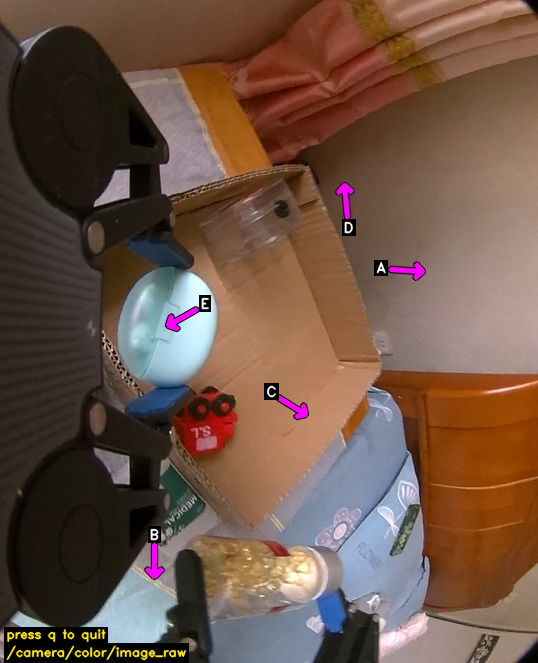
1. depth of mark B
~224 mm
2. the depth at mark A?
~754 mm
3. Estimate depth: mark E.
~130 mm
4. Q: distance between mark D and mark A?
~327 mm
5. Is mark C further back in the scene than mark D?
no
